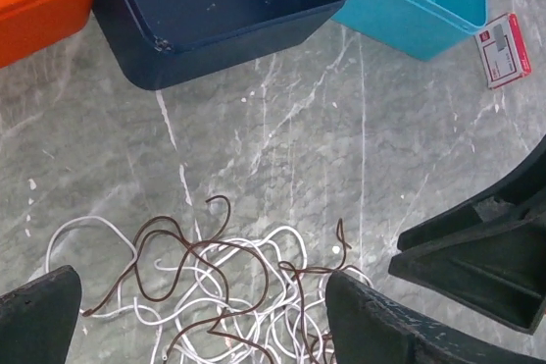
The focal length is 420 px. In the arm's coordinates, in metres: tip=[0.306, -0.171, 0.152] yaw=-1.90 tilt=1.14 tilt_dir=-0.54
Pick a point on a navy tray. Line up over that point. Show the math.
Navy tray: at (183, 31)
Going straight down, the gripper lands at: (119, 292)
Offset right in the picture ≈ 0.035 m
Offset up in the picture ≈ 0.198 m
Picture right, in the arm's axes = (cos(yaw), sin(yaw)) = (cos(-1.90), sin(-1.90)) = (-0.323, -0.946)
Picture up, in the arm's axes = (-sin(yaw), cos(yaw)) = (0.946, -0.323)
Move = offset right * picture right + offset up * picture up = 0.035 * (-0.323, -0.946) + 0.198 * (0.946, -0.323) = (0.176, -0.097) m
New position = tip + move = (0.306, -0.171) + (0.176, -0.097) = (0.482, -0.268) m
Distance to move = sqrt(0.176^2 + (-0.097)^2) = 0.201 m
Lined up before moving (within 0.02 m)? 0.201 >= 0.02, so no
